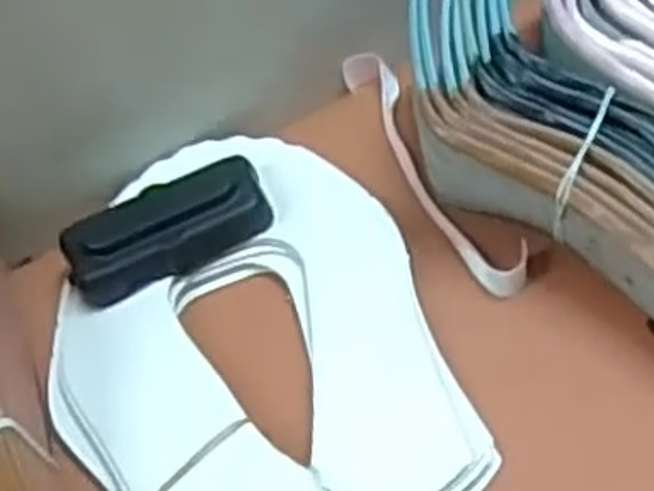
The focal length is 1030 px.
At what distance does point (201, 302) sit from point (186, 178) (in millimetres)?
70

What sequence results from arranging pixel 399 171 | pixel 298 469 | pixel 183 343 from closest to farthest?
pixel 298 469, pixel 183 343, pixel 399 171

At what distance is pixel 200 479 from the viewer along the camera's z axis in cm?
49.0

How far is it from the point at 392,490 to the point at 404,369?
59mm

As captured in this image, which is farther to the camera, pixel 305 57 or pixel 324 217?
pixel 305 57

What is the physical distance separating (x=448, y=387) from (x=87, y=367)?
18.2 cm

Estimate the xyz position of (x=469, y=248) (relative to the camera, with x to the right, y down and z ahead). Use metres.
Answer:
(0.076, 0.001, 0.546)

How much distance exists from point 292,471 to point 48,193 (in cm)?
21.4

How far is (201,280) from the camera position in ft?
1.83

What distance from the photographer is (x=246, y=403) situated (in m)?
0.51

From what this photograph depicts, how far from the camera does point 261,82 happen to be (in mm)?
615

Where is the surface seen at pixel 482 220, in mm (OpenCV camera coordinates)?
(83, -13, 548)

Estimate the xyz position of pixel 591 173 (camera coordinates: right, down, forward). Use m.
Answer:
(0.127, -0.035, 0.483)

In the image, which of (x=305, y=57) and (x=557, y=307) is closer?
(x=557, y=307)

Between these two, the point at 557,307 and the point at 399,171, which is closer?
the point at 557,307

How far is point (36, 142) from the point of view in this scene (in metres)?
0.56

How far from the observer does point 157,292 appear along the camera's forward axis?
55.1 cm

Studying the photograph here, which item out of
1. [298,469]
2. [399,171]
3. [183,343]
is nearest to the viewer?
[298,469]

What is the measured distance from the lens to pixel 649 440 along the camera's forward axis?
1.549ft

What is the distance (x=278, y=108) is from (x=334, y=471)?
0.24 meters

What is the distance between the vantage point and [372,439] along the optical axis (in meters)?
0.48

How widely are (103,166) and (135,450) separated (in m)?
0.17

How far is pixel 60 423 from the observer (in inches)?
20.80
